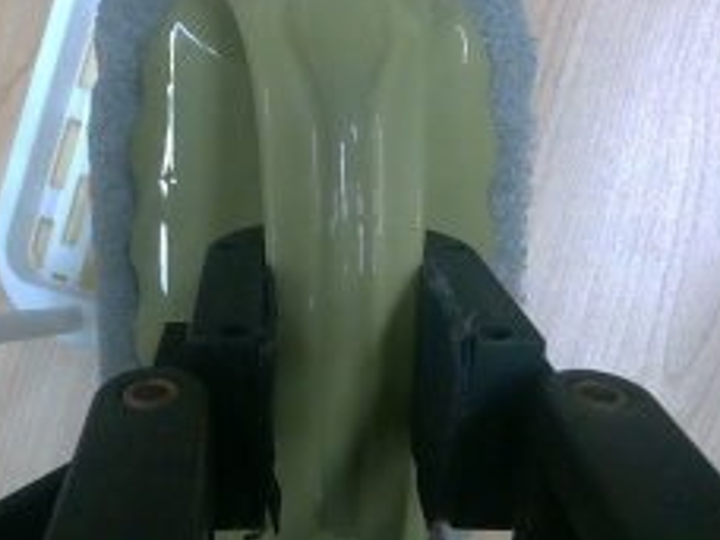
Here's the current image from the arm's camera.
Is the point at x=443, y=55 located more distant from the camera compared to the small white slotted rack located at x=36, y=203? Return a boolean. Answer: false
